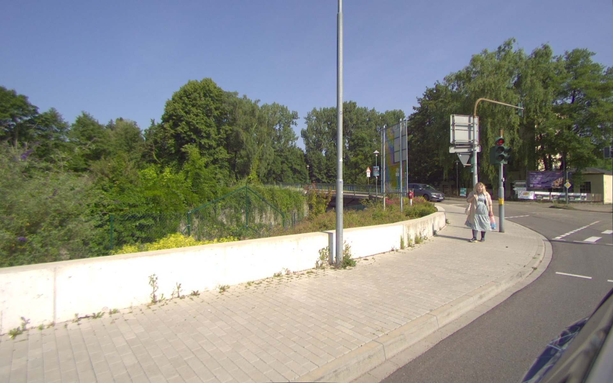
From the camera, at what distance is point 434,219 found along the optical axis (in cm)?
961

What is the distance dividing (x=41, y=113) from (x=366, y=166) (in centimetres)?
4813

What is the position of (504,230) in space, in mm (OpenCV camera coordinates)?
(6937, 1419, 10880)

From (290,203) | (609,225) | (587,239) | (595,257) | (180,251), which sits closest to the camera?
(595,257)

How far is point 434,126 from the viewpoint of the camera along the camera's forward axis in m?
35.6

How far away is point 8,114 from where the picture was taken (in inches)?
1488

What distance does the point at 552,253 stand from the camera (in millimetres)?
7319

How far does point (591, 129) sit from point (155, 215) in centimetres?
4031

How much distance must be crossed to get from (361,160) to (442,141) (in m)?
32.9

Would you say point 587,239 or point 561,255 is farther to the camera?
point 587,239

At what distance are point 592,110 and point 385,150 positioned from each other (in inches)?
1180

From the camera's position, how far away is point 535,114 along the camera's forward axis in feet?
105

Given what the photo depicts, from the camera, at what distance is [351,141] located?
234 feet

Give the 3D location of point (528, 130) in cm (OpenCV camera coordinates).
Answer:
(2682, -659, 3758)

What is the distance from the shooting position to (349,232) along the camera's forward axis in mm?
6296

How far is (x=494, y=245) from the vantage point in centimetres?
805

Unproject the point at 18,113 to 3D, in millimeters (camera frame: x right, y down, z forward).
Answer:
(-34362, -8653, 38424)

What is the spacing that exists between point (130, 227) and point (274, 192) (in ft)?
46.0

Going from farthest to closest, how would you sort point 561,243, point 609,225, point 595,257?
point 609,225, point 561,243, point 595,257

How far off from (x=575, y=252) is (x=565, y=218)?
11.1 metres

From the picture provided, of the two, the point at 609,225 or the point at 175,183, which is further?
the point at 175,183

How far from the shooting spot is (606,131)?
29346 millimetres

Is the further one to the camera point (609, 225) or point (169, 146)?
point (169, 146)
